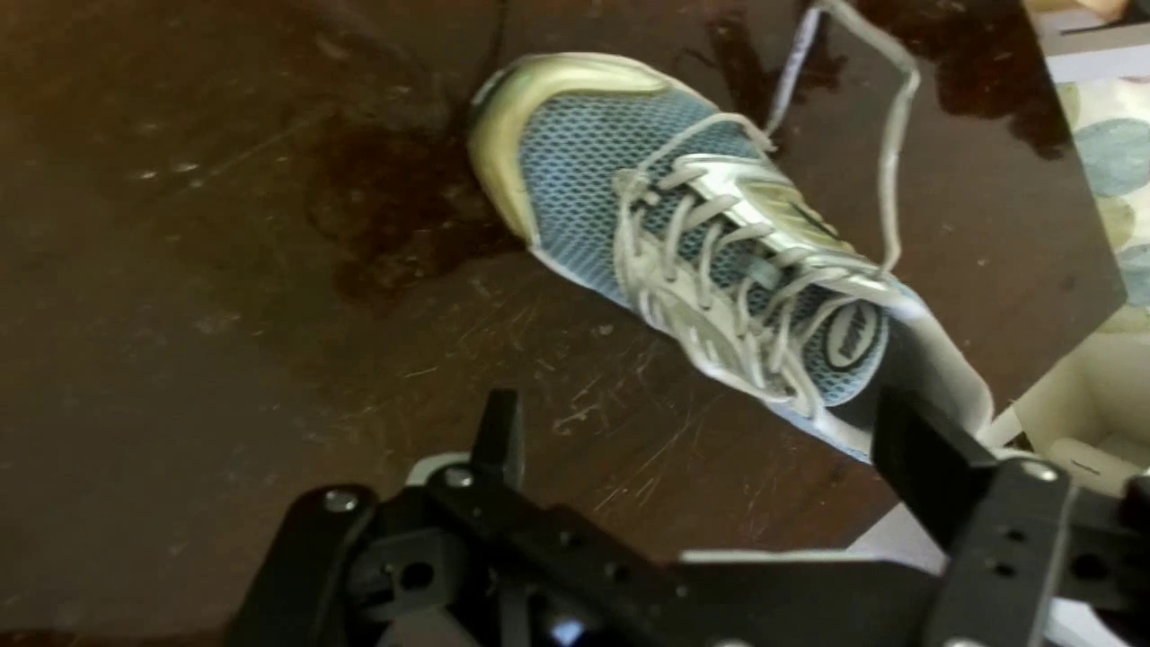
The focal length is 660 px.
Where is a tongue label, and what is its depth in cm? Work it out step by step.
Location: (852, 329)
Endpoints: (846, 371), (857, 302)
Size in pixels = √((857 - 846)² + (371 - 302)²) = 70 px
Real size ≈ 2.5 cm
Distance = focal length · real size / size in pixels = 660 · 2.5 / 70 = 23.6 cm
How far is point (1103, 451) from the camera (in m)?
1.46
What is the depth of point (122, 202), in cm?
27.8
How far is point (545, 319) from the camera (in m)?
0.34
